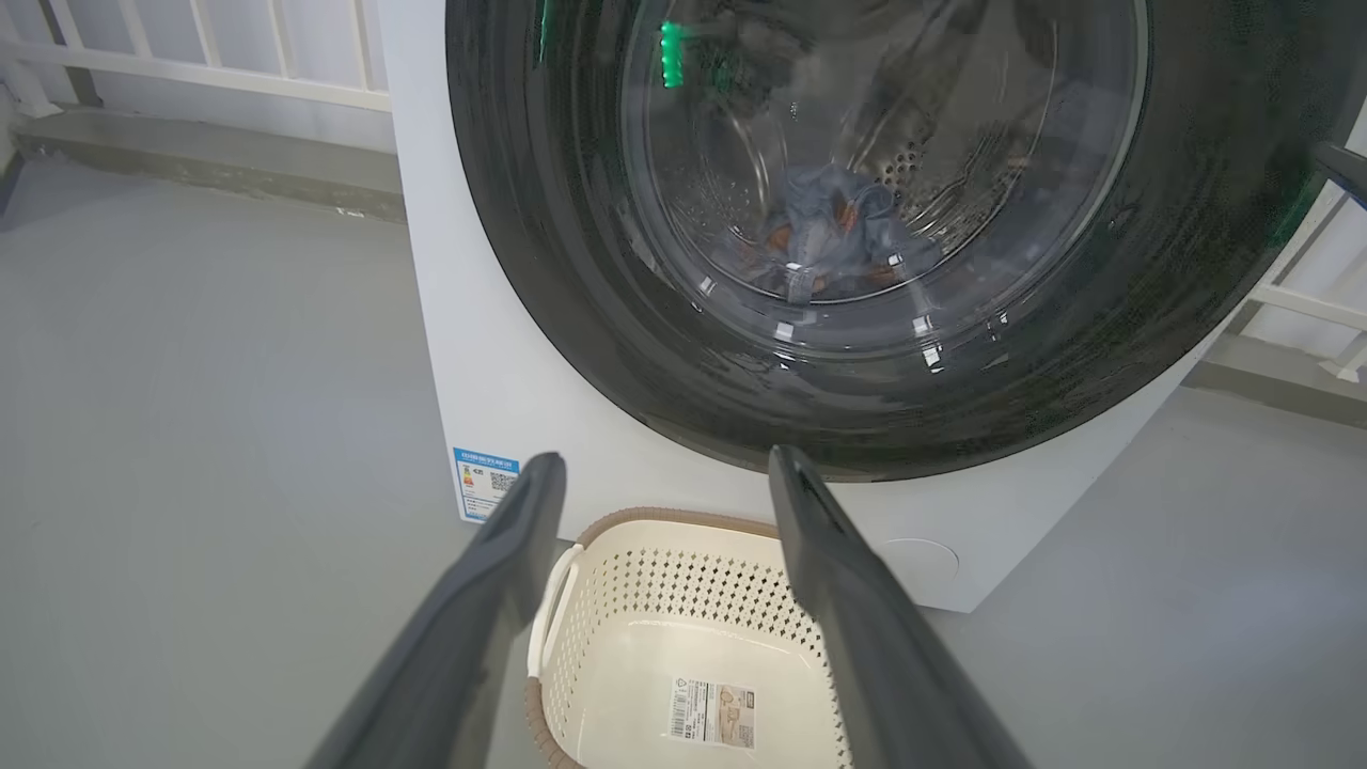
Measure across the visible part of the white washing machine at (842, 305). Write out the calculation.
True span ≈ 53.2 cm
Endpoints: (422, 305), (1235, 305)
Apparent span = 1235 - 422 = 813 px
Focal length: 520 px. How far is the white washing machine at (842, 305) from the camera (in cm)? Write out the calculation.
Distance from the camera = focal length · true span / apparent span = 520 · 53.2 / 813 = 34.0 cm
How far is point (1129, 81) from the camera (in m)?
0.260
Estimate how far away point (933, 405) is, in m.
0.367
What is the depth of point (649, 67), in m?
0.309
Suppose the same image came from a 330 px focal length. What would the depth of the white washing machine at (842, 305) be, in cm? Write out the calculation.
Distance from the camera = focal length · true span / apparent span = 330 · 53.2 / 813 = 21.6 cm
